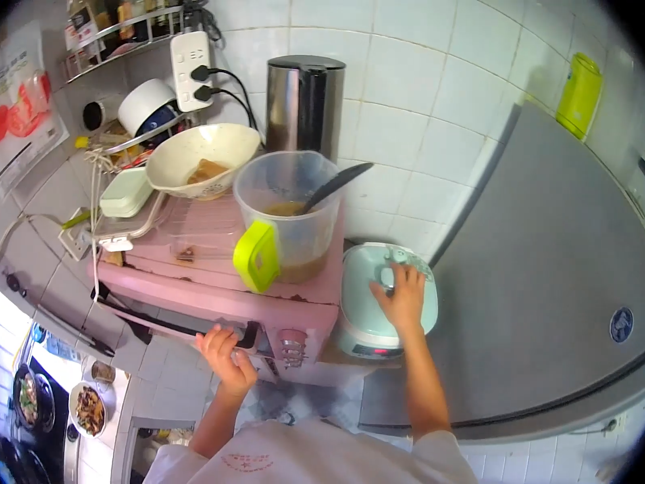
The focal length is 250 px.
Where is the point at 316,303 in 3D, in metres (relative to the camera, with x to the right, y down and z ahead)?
(-0.008, 0.090, 0.358)

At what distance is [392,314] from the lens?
17.59 inches

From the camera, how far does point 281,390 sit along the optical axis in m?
1.176

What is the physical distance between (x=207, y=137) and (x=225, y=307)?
12.05 inches

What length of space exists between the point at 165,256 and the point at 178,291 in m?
0.070

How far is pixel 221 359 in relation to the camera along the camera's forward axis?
0.310 metres

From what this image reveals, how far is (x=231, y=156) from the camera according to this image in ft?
1.368

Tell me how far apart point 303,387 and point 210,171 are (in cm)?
124.1

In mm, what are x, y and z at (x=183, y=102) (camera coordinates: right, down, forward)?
(-264, -276, 371)

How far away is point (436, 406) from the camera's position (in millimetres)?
339

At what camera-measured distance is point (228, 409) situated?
328mm

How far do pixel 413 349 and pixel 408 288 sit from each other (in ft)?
0.399

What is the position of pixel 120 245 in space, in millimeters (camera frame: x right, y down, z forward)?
(-318, 3, 298)

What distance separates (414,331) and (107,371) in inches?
34.31

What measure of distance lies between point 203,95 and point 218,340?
439mm

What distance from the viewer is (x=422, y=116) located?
463 mm

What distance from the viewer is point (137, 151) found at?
1.306 feet

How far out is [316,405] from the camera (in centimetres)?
116.3
